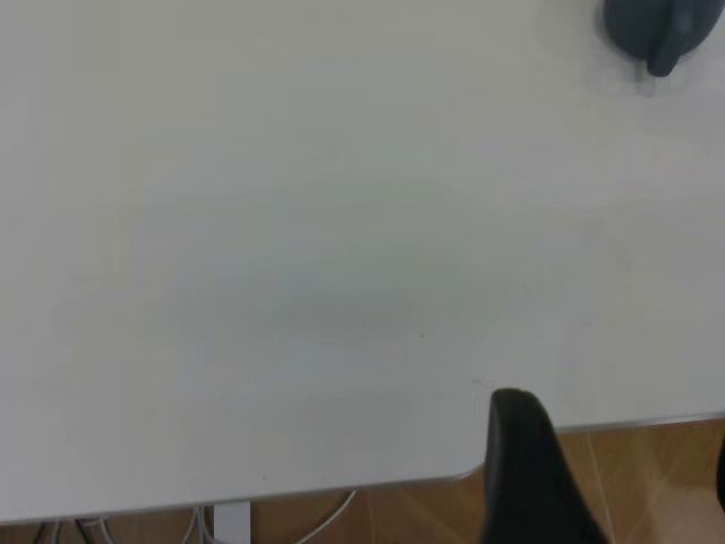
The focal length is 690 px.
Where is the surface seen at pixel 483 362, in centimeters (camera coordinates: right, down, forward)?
(7.7, 5.6, 47.7)

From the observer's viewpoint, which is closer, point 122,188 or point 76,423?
point 76,423

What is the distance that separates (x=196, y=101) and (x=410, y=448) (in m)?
0.326

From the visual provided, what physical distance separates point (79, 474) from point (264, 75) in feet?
1.105

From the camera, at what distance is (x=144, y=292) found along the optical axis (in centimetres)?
49.6

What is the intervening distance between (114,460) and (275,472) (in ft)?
0.338

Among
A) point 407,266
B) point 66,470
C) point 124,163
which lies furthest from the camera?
point 124,163

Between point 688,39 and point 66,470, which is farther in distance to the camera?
point 688,39

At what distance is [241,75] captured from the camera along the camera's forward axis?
0.578m

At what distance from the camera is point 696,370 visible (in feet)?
1.560

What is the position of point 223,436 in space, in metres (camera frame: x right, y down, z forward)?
(-0.096, 0.102, 0.454)

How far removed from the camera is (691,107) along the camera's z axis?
567 mm

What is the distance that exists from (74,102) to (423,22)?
29.8 centimetres

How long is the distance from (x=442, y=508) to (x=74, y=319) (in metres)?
1.021

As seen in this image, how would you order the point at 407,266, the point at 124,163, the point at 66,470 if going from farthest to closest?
the point at 124,163 > the point at 407,266 > the point at 66,470

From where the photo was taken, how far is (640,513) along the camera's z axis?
1.339 m

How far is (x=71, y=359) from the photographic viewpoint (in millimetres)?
475

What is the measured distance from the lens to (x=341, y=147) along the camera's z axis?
0.549 metres

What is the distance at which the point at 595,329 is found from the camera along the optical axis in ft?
1.598

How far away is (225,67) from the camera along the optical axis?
1.908 ft

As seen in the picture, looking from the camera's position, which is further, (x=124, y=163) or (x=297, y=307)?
(x=124, y=163)

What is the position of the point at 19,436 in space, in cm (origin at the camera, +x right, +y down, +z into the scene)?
(-22.7, 10.2, 45.4)

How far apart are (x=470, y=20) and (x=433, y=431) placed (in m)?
0.359
